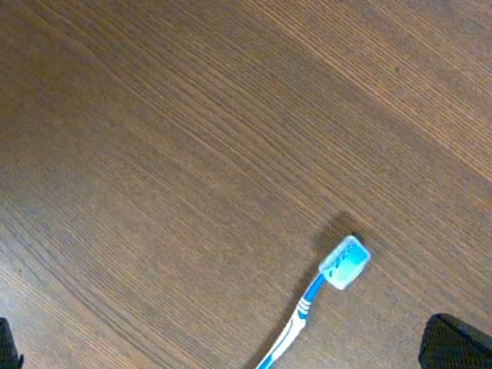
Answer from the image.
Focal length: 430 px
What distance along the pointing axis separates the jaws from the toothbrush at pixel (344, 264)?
7.4 inches

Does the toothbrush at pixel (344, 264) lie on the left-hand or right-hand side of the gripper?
right

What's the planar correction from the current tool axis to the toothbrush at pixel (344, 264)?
3.5 inches right, 4.6 inches down

